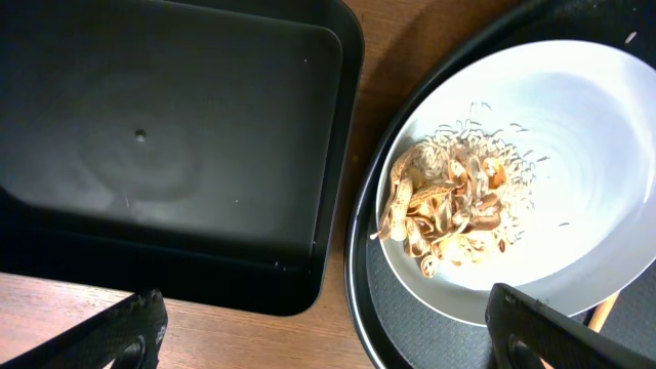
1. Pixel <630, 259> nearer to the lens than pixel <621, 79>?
no
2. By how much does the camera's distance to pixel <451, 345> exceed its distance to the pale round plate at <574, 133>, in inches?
~2.2 inches
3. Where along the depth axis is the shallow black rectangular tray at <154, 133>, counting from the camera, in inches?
~8.6 inches
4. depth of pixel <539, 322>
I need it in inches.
~2.9 inches
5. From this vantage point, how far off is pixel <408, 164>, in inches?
~8.0 inches
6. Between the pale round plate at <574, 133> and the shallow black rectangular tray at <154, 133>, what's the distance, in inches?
~10.6 inches
